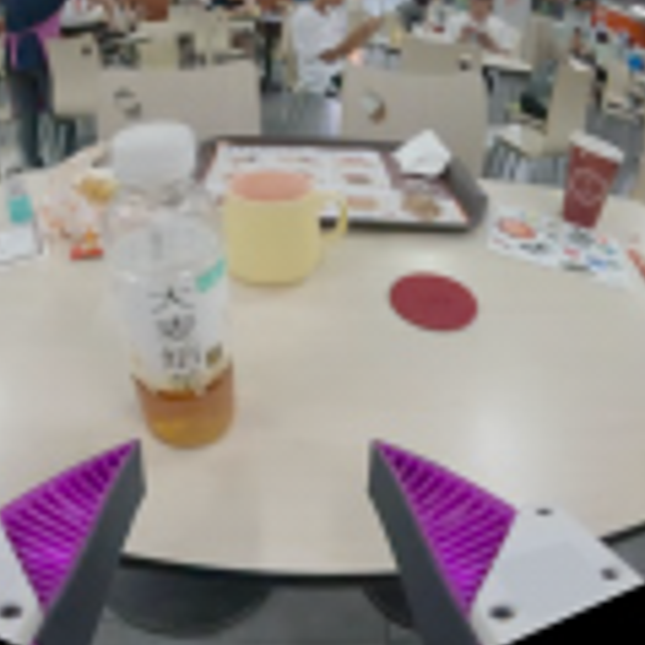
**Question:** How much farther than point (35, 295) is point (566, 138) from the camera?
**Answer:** Along the optical axis, point (566, 138) is offset behind point (35, 295) by 147.9 cm.

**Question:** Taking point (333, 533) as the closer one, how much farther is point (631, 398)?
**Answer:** Compared with point (333, 533), point (631, 398) is farther from the lens by 9.3 cm.

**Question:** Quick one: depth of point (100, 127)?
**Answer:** Along the camera's viewing axis, point (100, 127) is 85.7 cm out.

